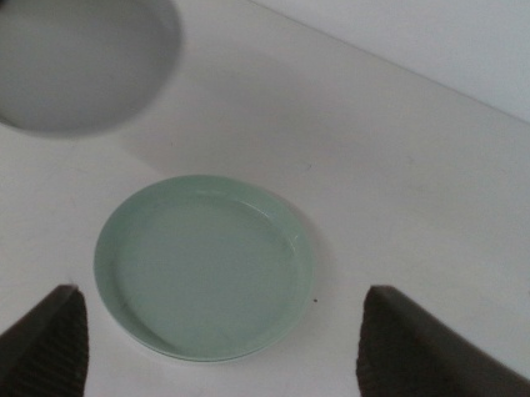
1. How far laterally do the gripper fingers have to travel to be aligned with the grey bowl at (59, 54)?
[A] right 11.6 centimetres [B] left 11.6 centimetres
B
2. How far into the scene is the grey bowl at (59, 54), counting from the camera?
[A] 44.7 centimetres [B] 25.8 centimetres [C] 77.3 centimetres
A
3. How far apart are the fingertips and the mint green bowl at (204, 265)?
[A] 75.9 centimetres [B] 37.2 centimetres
B
